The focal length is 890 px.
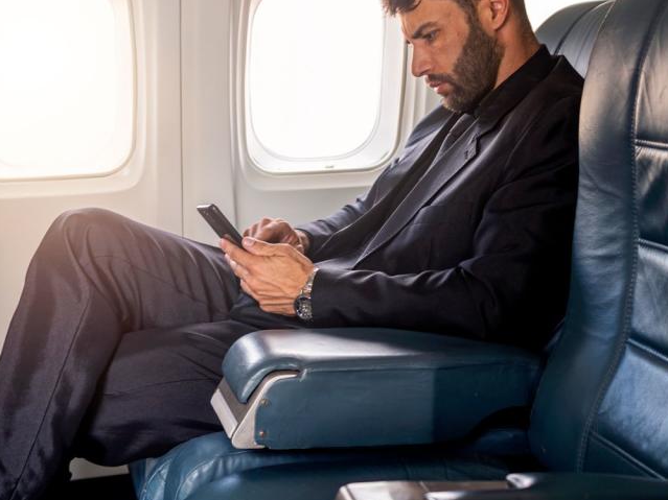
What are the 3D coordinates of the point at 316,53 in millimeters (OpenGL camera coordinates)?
(-65, 710, -3203)

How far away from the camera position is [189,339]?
204 centimetres

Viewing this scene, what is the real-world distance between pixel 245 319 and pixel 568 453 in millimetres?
887

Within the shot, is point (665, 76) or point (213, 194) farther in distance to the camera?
point (213, 194)

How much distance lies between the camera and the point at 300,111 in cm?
325

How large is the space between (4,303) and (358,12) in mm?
1565

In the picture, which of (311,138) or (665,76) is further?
(311,138)

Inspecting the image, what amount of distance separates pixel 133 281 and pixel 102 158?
2.78ft

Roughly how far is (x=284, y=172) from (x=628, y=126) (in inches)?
67.7

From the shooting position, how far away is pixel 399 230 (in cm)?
220

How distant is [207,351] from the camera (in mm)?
2023

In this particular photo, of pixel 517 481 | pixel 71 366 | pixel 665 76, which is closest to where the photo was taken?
pixel 517 481

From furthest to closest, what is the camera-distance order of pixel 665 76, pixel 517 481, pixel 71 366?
1. pixel 71 366
2. pixel 665 76
3. pixel 517 481

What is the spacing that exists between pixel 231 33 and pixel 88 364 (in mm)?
1325

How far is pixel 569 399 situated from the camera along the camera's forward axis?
5.46 ft

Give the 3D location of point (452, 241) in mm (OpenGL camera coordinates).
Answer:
(272, 20, -2075)

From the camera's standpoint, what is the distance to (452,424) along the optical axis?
1.73 meters

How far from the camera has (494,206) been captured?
192cm

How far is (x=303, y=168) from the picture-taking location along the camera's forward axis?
3.19 metres

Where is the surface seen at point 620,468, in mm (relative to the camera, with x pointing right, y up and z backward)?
(484, -370, -1547)

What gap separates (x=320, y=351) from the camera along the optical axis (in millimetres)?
1618

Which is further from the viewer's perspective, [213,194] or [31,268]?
[213,194]

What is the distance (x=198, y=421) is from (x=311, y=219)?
4.42ft
